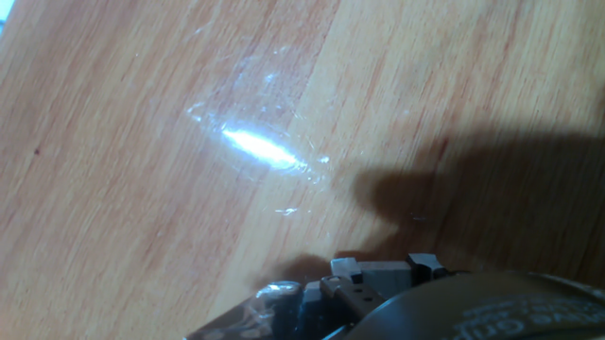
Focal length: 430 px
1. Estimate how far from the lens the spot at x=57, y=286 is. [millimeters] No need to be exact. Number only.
242
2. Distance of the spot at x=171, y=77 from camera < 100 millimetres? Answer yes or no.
no
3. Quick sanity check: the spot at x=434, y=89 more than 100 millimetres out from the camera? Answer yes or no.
yes
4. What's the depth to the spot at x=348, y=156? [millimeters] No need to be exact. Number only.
238
